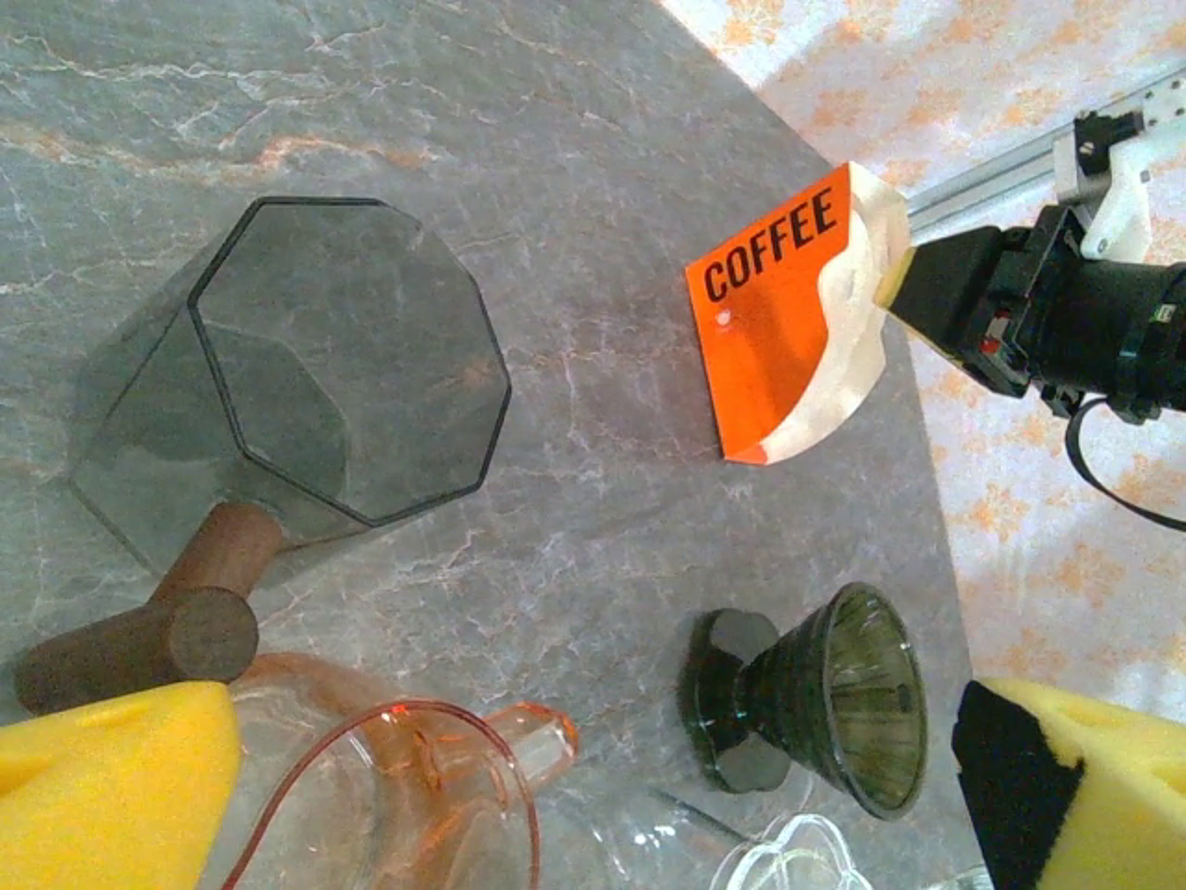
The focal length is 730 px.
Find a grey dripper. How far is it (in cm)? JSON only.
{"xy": [764, 699], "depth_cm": 34.9}
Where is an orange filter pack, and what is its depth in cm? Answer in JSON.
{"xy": [779, 316], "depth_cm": 40.9}
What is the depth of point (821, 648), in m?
0.316
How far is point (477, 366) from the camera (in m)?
0.195
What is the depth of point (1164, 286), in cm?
28.6
